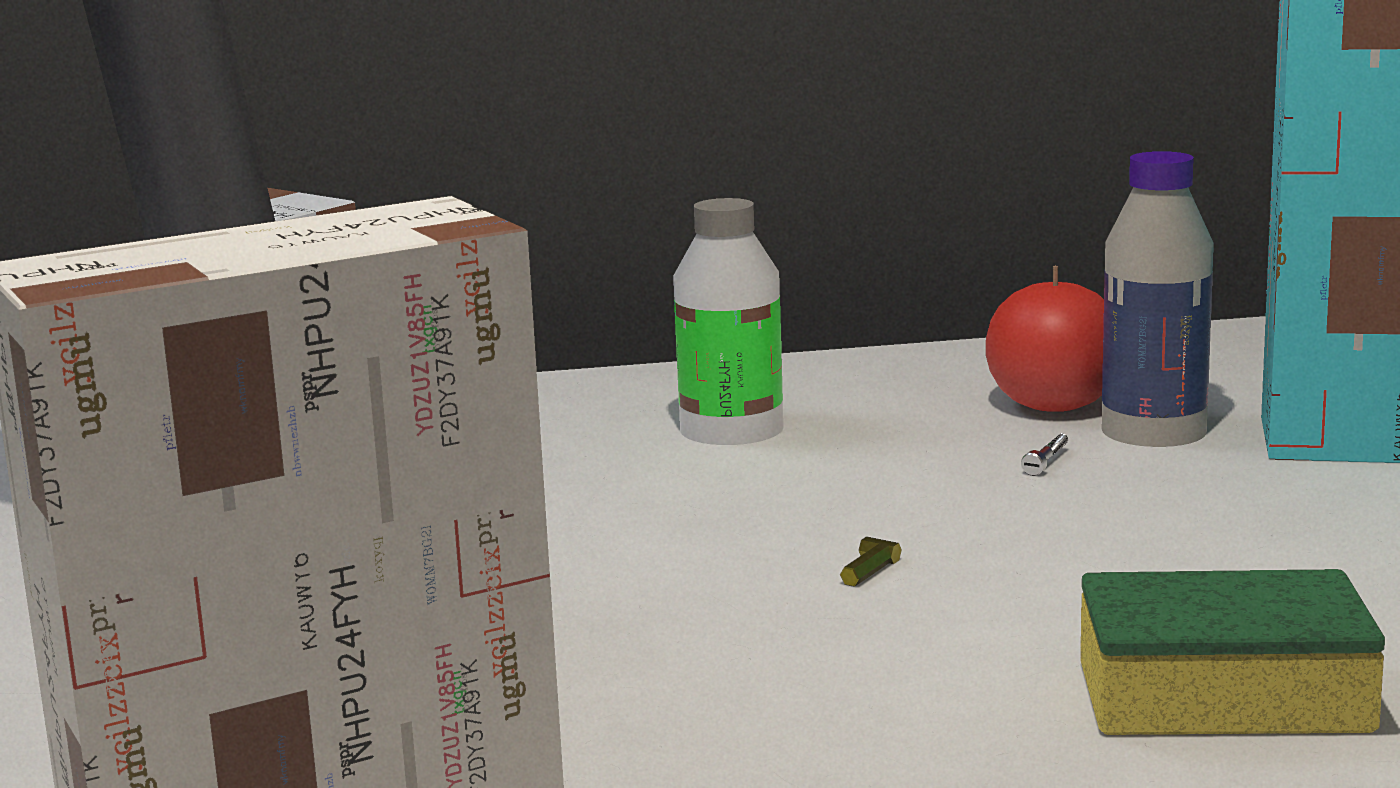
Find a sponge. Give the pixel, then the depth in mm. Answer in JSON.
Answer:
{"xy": [1230, 652], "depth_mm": 720}

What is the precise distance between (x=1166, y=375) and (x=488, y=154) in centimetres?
45.3

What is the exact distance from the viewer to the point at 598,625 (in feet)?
2.766

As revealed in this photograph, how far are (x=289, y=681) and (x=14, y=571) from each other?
1.155ft

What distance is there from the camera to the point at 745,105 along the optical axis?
50.05 inches

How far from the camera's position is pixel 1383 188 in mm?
950

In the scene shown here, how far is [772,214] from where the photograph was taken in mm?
1294

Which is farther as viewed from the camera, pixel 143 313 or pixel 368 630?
pixel 368 630

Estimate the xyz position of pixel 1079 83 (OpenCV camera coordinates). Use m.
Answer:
(0.236, -0.193, 1.296)

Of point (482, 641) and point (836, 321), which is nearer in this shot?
point (482, 641)

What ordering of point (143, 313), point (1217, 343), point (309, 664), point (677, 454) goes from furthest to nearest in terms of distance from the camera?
point (1217, 343) > point (677, 454) > point (309, 664) > point (143, 313)

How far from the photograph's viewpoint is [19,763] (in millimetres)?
747

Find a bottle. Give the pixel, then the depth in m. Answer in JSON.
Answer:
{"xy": [1157, 309], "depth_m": 1.002}

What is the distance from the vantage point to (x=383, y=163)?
1252 millimetres

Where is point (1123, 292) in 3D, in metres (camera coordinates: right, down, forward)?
(0.205, -0.049, 1.009)

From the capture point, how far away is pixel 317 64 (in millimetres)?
1229

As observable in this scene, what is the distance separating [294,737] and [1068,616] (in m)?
0.339

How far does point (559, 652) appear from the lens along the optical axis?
2.689 feet

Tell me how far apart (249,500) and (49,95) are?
0.691 meters
